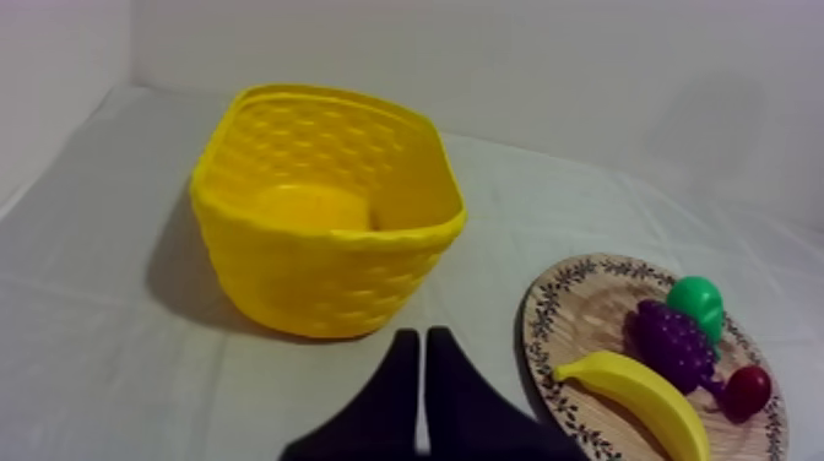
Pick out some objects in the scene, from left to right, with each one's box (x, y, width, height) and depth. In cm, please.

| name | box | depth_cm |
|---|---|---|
| yellow plastic basket | [190, 86, 276, 252] | 47.5 |
| round wooden plate | [522, 254, 265, 207] | 44.8 |
| yellow toy banana | [553, 351, 157, 110] | 34.4 |
| purple toy grapes | [628, 299, 87, 96] | 37.1 |
| green toy pepper | [666, 276, 57, 70] | 41.9 |
| red toy fruit | [721, 365, 50, 56] | 35.0 |

